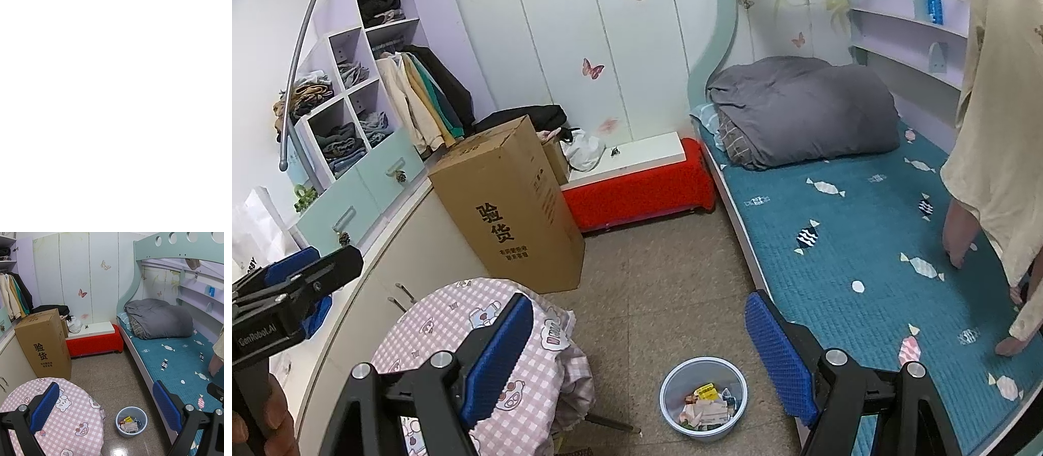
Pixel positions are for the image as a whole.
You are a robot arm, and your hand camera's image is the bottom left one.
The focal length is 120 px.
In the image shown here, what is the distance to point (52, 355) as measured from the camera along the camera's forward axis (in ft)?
3.852

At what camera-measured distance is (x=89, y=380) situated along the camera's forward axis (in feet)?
4.670

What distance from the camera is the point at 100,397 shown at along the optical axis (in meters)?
1.225

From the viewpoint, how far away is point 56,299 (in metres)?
1.500

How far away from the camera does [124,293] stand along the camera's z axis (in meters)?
1.676

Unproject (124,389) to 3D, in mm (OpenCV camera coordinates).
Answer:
(144, 521, 1314)

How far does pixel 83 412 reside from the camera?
428 millimetres

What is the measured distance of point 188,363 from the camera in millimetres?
1028

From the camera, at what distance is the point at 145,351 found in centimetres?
119.0

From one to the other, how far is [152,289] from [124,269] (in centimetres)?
55.9

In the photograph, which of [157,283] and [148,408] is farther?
[157,283]

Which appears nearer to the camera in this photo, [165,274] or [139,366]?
[139,366]

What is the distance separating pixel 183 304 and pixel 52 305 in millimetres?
2162

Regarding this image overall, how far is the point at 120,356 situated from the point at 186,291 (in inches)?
63.04

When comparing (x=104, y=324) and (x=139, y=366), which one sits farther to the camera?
(x=104, y=324)

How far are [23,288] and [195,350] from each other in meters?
2.240

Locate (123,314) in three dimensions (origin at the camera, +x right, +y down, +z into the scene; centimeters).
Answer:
(16.7, -44.4, 174.6)
